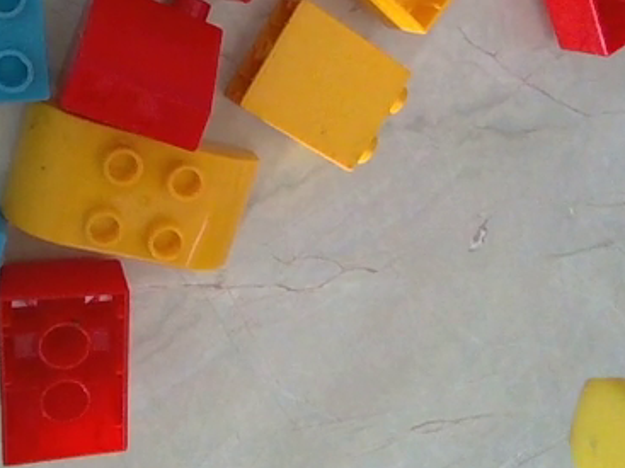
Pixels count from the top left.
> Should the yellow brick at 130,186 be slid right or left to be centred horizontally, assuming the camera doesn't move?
right
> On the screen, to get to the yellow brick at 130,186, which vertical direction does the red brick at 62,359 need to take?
up
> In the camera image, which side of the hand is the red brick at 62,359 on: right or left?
left
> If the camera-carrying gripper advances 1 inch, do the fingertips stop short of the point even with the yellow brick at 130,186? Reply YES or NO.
YES
